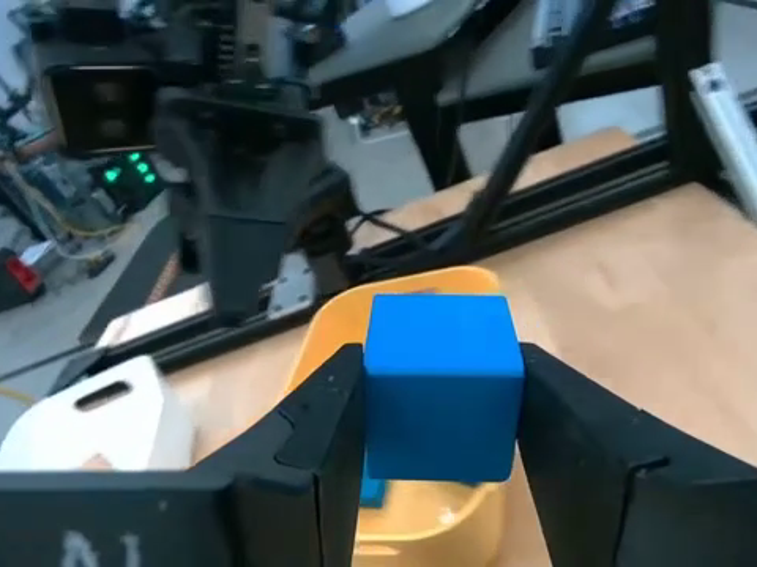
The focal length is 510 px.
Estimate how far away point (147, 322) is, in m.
0.658
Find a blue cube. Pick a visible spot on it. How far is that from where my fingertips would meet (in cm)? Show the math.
Where the fingertips would meet: at (436, 377), depth ≈ 11.0 cm
Blue cube: at (442, 386), depth ≈ 9.7 cm
Forward = object depth − fingertip depth = 9.7 − 11.0 = -1.3 cm
Right of the fingertips ≈ 0.0 cm
Down from the fingertips ≈ -0.1 cm
Total distance = √(forward² + right² + down²) = √((-1.3)² + 0.0² + (-0.1)²) = 1.3 cm
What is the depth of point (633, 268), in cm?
41.4
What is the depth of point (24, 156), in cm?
370.1
